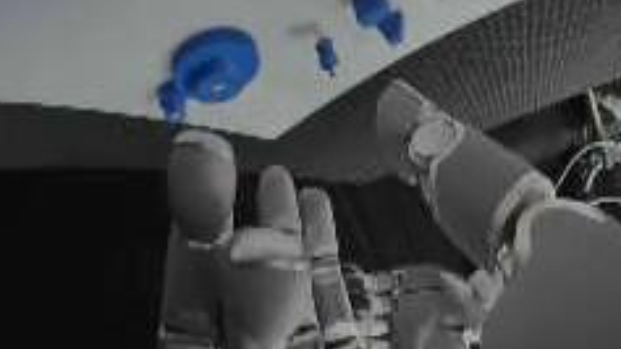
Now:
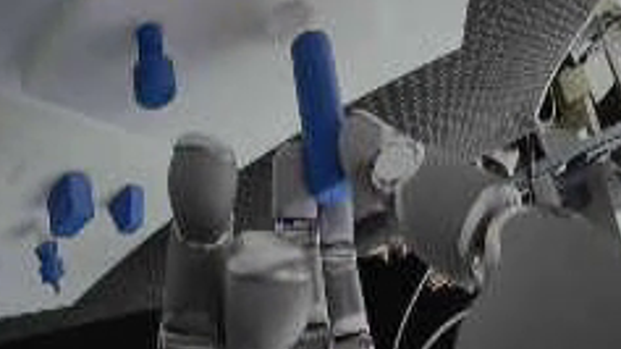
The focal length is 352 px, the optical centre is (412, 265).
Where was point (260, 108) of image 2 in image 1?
out of view
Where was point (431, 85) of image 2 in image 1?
out of view
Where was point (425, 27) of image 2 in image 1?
out of view
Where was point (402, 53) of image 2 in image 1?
out of view
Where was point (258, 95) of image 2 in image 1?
out of view
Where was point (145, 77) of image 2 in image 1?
out of view
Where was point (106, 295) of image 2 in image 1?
[293, 142]
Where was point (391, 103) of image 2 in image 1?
[564, 1]
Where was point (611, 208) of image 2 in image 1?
out of view
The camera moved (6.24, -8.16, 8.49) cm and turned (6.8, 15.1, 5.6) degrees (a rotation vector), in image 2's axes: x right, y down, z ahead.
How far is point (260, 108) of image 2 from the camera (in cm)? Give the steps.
Match in image 1: out of view, so can't triangulate
Depth ≈ 16.7 cm
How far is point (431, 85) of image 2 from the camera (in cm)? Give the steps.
Match in image 1: out of view, so can't triangulate
Depth ≈ 25.5 cm
